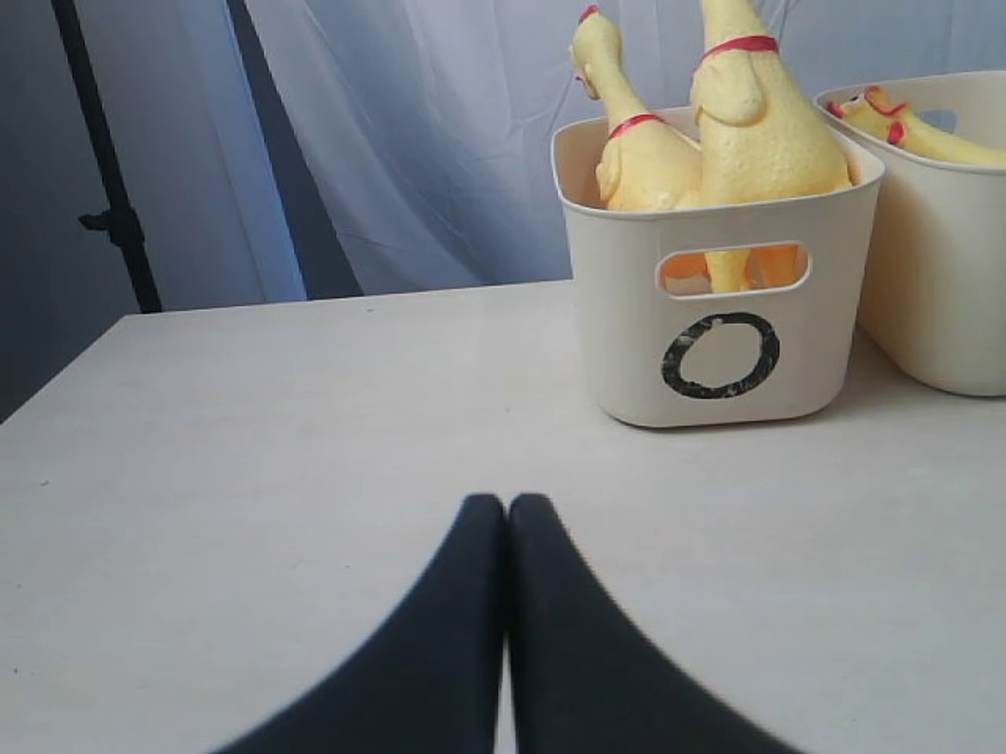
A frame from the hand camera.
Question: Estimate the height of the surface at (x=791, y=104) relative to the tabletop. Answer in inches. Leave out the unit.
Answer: 6.8

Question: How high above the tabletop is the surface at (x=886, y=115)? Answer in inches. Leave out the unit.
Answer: 5.3

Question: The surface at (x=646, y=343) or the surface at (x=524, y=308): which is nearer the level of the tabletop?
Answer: surface at (x=524, y=308)

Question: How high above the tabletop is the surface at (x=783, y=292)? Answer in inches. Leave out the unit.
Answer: 3.6

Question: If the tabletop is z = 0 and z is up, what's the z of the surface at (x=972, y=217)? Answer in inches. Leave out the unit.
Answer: 4.6

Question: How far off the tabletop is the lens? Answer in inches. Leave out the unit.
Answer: 10.9

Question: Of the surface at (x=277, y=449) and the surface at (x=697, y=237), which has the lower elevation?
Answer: surface at (x=277, y=449)

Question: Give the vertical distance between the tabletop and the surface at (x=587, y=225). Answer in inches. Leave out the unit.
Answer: 5.3

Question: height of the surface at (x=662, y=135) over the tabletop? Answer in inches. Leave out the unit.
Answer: 5.6

